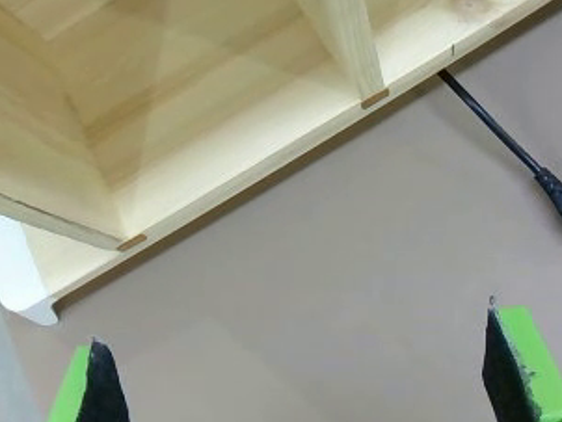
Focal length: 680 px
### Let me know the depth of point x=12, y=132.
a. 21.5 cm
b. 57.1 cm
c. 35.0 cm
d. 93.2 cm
c

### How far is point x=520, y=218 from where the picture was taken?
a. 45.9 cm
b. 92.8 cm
a

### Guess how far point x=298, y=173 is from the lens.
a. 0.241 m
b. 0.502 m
b

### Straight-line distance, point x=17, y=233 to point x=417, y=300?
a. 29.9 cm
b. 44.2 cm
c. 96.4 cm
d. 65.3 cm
a

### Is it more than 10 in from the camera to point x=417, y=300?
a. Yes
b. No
a

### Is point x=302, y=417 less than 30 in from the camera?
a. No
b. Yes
b

